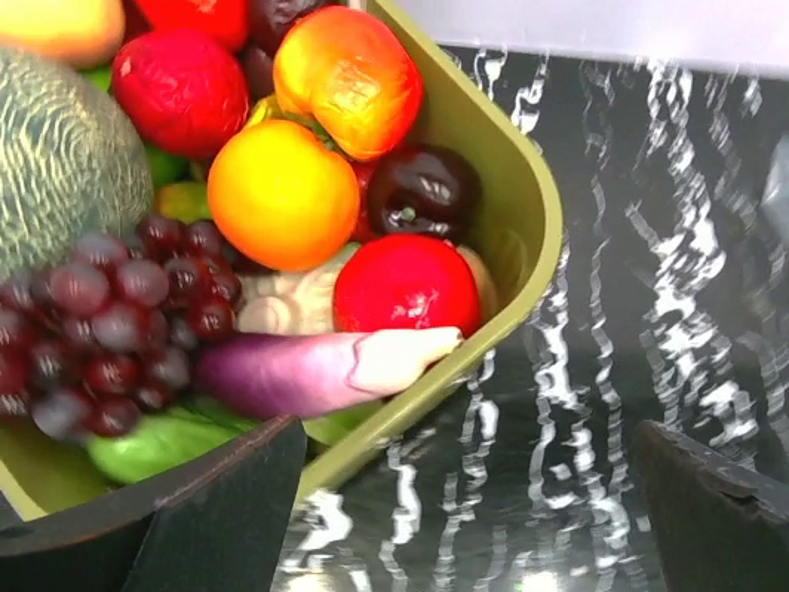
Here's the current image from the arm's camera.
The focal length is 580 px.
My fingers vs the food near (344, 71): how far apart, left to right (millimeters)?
left: 64 millimeters
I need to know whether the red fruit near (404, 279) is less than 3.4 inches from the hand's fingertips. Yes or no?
no
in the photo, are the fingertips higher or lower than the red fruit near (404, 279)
lower
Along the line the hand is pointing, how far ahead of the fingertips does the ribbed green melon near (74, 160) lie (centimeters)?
14.9 centimeters
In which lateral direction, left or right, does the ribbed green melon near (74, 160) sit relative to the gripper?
left
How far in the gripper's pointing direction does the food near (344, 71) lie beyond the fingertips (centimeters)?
20.8 centimeters
